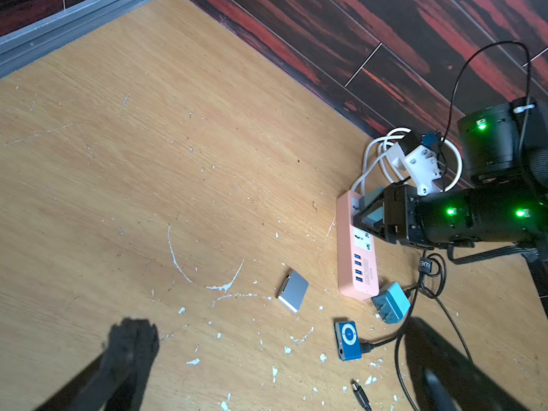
As the picture shows it, must the pink power strip be moved right or left so that it lines up with the unmoving gripper?
Answer: Left
Sideways direction to move the gripper toward the blue charger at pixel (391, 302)?
Answer: Right
